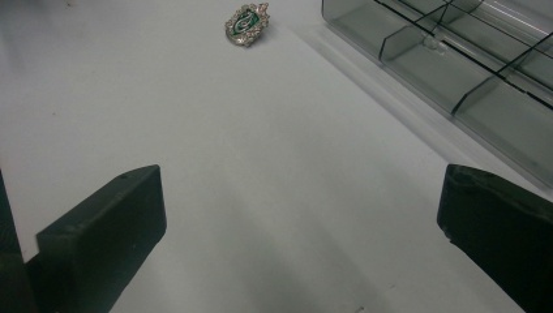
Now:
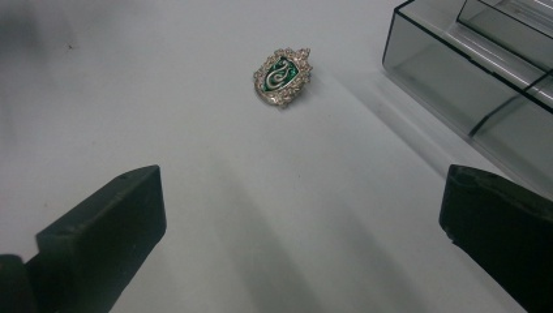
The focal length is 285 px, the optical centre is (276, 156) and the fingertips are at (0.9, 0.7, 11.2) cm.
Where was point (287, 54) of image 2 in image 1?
[251, 7]
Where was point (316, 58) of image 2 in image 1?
[274, 13]
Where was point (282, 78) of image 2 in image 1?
[246, 24]
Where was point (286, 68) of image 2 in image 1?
[250, 17]
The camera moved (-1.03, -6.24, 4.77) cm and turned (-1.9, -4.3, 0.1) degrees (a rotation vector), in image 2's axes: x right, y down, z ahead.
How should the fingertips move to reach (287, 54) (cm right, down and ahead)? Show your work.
In image 1: (251, 7)
Lens distortion: small
Corrected for the turn = (251, 7) rotated by (1.9, 4.3, -0.1) degrees = (272, -5)
Disparity in y = -5 - 54 = -59 px
Pixels from centre = -5 - 156 = -161 px
Depth = (focal length * move down - pixels from centre * move ahead) / disparity = (285 * (-6.24) - (-161) * 4.77) / (-59) = (-1778.4 - (-767.97)) / (-59) = -1010.43 / (-59) = 17.1 cm
Right of the camera = (x - centre x) * depth / focal length = (287 - 276) * 17.1 / 285 = 0.7 cm
Down from the camera = (y - centre y) * depth / focal length = (54 - 156) * 17.1 / 285 = -6.1 cm
Offset = (right, down, depth) - fingertips = (0.7, -6.1, 17.1) - (0.9, 0.7, 11.2) = (-0.2, -6.8, 5.9) cm
If I closed now, would that point be between the fingertips? no
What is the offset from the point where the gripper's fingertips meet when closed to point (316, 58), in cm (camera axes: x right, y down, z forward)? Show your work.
In image 1: (274, 13)
Lens distortion: small
Corrected for the turn = (274, 13) rotated by (1.9, 4.3, -0.1) degrees = (295, 1)
Disparity in y = 1 - 58 = -57 px
Pixels from centre = 1 - 156 = -155 px
Depth = (focal length * move down - pixels from centre * move ahead) / disparity = (285 * (-6.24) - (-155) * 4.77) / (-57) = (-1778.4 - (-739.35)) / (-57) = -1039.05 / (-57) = 18.2 cm
Right of the camera = (x - centre x) * depth / focal length = (316 - 276) * 18.2 / 285 = 2.6 cm
Down from the camera = (y - centre y) * depth / focal length = (58 - 156) * 18.2 / 285 = -6.3 cm
Offset = (right, down, depth) - fingertips = (2.6, -6.3, 18.2) - (0.9, 0.7, 11.2) = (1.7, -7.0, 7.0) cm
If I closed now, would that point be between the fingertips? no
